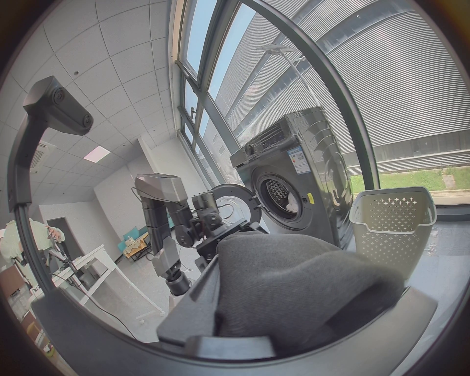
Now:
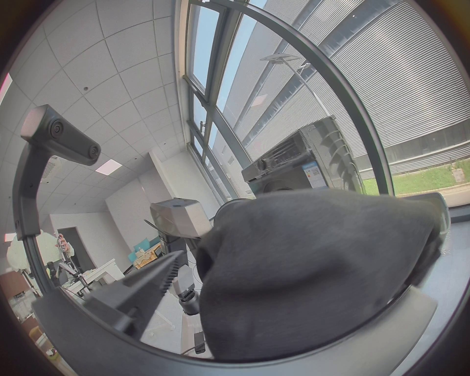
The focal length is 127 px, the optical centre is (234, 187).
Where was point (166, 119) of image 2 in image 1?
[156, 105]
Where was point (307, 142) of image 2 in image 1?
[292, 127]
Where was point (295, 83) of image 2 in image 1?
[290, 76]
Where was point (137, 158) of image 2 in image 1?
[125, 144]
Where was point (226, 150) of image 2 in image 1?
[217, 139]
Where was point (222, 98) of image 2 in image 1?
[215, 85]
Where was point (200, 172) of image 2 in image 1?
[190, 160]
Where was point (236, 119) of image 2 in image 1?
[228, 107]
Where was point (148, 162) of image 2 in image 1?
[137, 149]
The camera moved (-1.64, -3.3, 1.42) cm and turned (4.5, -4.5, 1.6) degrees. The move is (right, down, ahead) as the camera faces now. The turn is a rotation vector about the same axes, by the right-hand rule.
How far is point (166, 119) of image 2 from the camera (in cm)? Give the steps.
Match in image 1: (156, 105)
Lens distortion: too large to triangulate
Estimated depth ≈ 267.7 cm
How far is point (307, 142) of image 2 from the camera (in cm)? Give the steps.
Match in image 1: (292, 127)
Lens distortion: too large to triangulate
Estimated depth ≈ 40.7 cm
